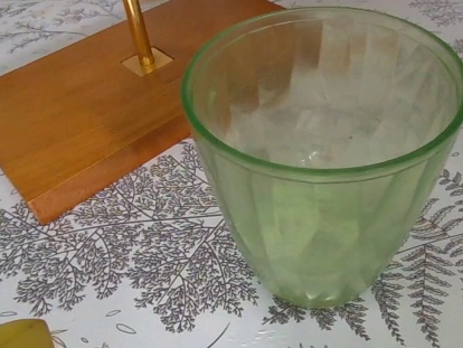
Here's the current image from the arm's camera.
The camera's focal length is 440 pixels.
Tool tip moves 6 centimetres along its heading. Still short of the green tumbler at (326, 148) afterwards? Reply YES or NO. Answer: YES
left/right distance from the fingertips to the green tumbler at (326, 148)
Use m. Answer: right: 0.027
